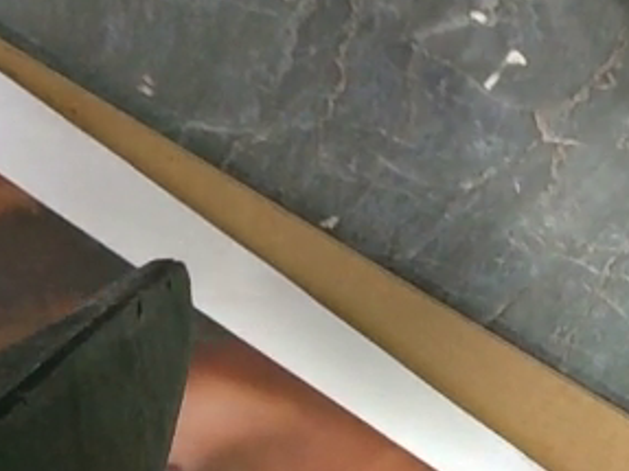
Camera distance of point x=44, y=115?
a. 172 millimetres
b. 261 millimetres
a. 172 millimetres
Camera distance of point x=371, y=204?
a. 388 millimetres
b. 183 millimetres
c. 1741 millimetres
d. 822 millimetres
b. 183 millimetres
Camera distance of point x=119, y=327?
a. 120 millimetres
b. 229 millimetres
a. 120 millimetres
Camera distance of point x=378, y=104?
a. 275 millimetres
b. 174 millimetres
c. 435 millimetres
b. 174 millimetres
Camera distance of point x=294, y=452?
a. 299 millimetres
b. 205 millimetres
b. 205 millimetres
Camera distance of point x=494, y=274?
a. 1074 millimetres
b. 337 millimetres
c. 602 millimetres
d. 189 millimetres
d. 189 millimetres
